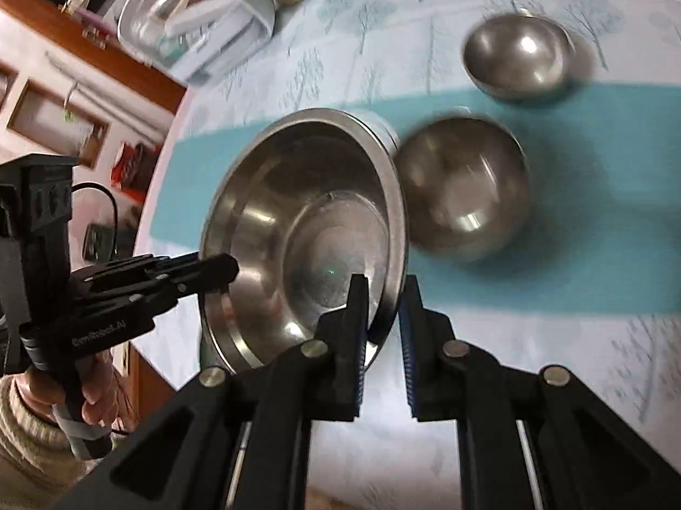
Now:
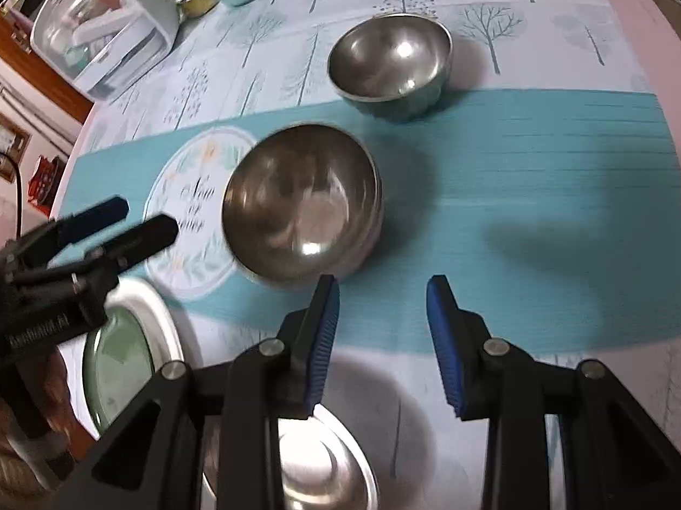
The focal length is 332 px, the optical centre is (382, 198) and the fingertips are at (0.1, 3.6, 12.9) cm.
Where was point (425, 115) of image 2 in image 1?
[550, 106]
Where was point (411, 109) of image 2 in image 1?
[539, 100]
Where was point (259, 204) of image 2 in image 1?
[415, 184]
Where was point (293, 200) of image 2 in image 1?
[445, 181]
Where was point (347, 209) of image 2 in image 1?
[495, 190]
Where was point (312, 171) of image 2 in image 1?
[464, 156]
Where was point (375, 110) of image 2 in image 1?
[507, 100]
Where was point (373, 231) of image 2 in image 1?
[522, 209]
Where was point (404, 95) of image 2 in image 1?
[535, 87]
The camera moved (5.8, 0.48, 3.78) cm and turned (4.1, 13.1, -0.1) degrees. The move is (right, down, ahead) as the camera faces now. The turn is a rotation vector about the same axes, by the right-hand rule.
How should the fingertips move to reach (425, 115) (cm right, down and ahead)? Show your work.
In image 1: (550, 106)
Lens distortion: too large to triangulate
Depth: about 29.1 cm
Right of the camera: about 3.9 cm
Down from the camera: about -7.5 cm
From the fingertips = (right, down, depth) - fingertips = (3.9, -7.5, 29.1) - (0.1, 3.6, 12.9) = (3.8, -11.1, 16.2) cm
Between the fingers? no
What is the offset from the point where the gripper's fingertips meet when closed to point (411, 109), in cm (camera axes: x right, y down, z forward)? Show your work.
In image 1: (539, 100)
Lens distortion: too large to triangulate
Depth: about 26.0 cm
Right of the camera: about 2.3 cm
Down from the camera: about -7.2 cm
From the fingertips = (right, down, depth) - fingertips = (2.3, -7.2, 26.0) - (0.1, 3.6, 12.9) = (2.2, -10.8, 13.1) cm
Between the fingers? no
